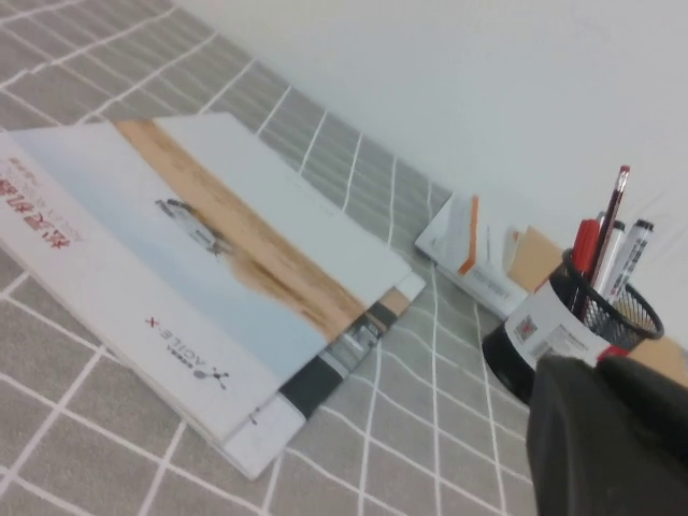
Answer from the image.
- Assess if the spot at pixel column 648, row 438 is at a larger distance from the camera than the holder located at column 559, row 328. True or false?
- False
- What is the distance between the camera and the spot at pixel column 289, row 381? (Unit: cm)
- 35.2 centimetres
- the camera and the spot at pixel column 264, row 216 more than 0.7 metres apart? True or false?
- False
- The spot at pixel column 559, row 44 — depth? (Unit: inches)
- 27.4 inches
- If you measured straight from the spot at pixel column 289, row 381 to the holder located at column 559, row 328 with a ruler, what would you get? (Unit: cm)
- 22.0 centimetres
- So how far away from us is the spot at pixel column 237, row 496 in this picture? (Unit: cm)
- 28.3 centimetres
